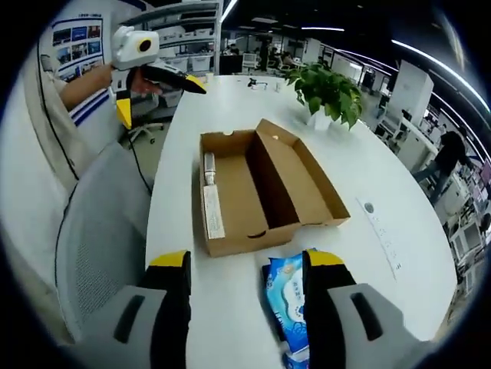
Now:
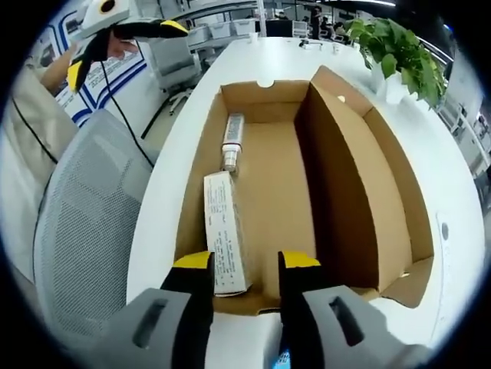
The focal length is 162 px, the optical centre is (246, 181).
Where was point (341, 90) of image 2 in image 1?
[275, 132]
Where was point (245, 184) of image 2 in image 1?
[221, 194]
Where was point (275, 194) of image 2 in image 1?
[239, 198]
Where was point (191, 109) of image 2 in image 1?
[169, 148]
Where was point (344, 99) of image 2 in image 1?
[277, 137]
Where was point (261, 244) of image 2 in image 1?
[236, 224]
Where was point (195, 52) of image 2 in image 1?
hidden
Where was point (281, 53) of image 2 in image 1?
[232, 93]
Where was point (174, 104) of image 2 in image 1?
[132, 138]
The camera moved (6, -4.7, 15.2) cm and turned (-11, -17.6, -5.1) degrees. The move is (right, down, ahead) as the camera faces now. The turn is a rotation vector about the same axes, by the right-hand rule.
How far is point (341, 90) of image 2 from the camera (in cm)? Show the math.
Match in image 1: (275, 132)
Lens distortion: too large to triangulate
Depth ≈ 22.0 cm
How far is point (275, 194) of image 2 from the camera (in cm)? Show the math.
Match in image 1: (239, 198)
Lens distortion: small
Corrected for the turn = (239, 198) rotated by (11, 17.6, 5.1) degrees = (290, 168)
Parallax in y = 168 - 194 = -26 px
Pixels from centre = 168 - 181 = -13 px
Depth = (focal length × move down - pixels from centre × move ahead) / parallax = (162 × (-4.7) - (-13) × 15.2) / (-26) = (-761.4 - (-197.6)) / (-26) = -563.8 / (-26) = 21.7 cm
